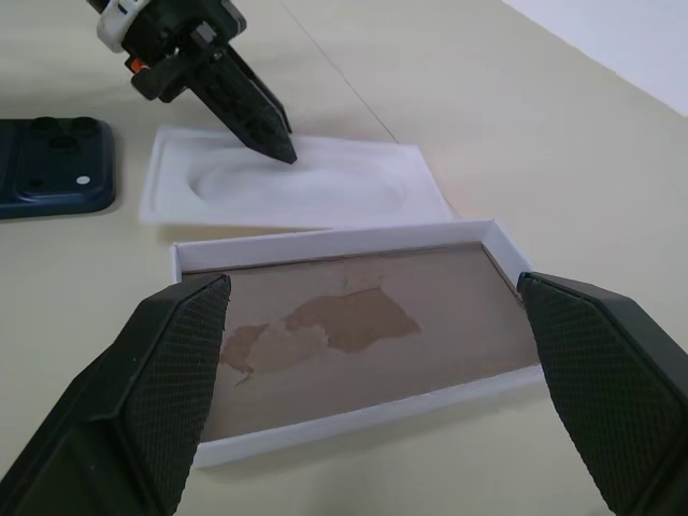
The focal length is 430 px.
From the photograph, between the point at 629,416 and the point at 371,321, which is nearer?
the point at 629,416

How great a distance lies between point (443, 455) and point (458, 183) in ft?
0.63

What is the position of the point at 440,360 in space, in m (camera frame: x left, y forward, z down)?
(-0.046, 0.193, 0.047)

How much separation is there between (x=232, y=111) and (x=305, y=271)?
112mm

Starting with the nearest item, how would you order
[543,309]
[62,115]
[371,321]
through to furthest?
[543,309], [371,321], [62,115]

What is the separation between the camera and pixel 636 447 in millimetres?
61

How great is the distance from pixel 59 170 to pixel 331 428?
7.83 inches

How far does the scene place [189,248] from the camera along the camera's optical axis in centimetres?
20.3

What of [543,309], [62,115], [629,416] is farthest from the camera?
[62,115]

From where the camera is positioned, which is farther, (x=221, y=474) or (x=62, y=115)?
(x=62, y=115)

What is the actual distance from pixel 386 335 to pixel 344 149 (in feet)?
0.51

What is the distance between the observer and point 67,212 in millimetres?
224

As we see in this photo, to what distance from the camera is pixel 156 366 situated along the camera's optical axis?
0.207 ft

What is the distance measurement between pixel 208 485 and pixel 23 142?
218 millimetres

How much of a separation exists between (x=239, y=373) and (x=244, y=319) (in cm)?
2.7

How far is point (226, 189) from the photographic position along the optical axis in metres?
0.25

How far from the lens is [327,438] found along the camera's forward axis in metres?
0.16

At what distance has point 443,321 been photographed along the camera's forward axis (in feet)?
0.69

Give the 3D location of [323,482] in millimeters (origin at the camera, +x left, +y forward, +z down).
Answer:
(5, 150, 80)

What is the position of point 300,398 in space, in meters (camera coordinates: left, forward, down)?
(0.015, 0.171, 0.057)

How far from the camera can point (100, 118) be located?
284mm

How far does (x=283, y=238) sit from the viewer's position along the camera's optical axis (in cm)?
21.3

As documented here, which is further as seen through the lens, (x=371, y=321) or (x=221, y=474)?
(x=371, y=321)
